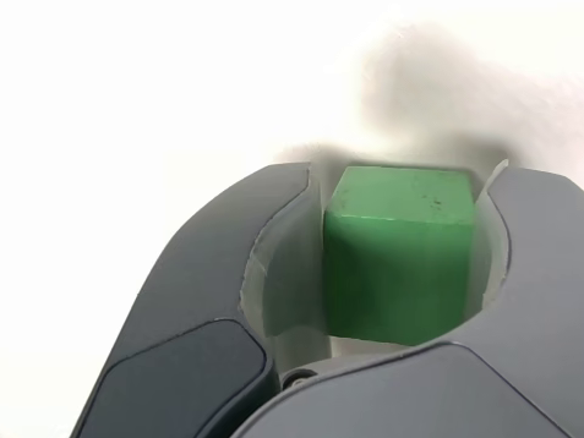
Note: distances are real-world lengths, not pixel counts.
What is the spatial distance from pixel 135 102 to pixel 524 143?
0.466 ft

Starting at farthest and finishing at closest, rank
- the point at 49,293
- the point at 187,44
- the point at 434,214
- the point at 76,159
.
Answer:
the point at 49,293, the point at 76,159, the point at 187,44, the point at 434,214

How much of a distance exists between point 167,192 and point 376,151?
86 mm

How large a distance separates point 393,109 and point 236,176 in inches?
2.56

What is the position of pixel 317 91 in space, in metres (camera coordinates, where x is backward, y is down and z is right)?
(-0.166, -0.045, 0.009)

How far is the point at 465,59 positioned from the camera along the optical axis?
15.0cm

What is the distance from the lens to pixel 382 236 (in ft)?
0.399

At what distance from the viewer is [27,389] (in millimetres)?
267

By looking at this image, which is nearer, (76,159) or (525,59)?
(525,59)

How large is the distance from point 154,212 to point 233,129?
52 mm

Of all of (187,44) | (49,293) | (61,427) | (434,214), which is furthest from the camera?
(61,427)

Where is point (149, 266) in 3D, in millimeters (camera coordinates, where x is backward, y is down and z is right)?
(-213, 21, -62)

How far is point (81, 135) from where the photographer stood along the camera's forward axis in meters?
0.196

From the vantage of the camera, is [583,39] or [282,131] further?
[282,131]

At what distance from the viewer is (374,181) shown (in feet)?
0.466

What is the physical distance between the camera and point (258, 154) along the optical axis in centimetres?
18.0

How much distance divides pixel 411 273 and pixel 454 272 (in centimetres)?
1.1

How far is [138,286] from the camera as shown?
0.220 meters

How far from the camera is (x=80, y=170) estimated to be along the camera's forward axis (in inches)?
7.99

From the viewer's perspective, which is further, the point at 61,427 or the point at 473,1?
the point at 61,427

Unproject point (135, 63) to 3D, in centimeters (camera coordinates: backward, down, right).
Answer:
(-17.8, -5.8, -5.8)

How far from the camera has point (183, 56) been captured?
173 mm

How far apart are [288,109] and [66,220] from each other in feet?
0.375
